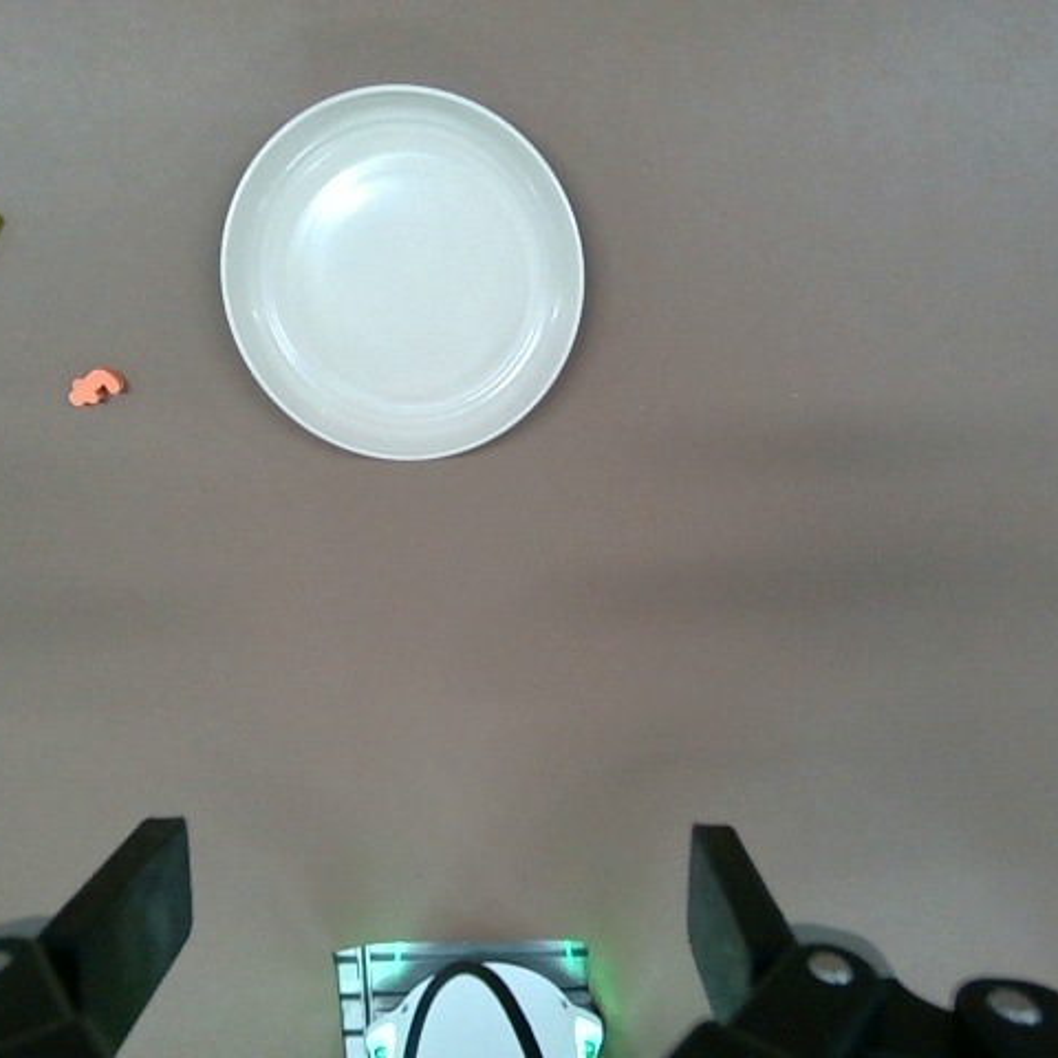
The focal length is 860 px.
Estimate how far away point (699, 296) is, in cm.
49.7
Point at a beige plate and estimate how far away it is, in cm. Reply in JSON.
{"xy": [400, 270], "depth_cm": 48.3}
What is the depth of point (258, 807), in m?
0.607
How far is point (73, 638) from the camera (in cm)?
55.8
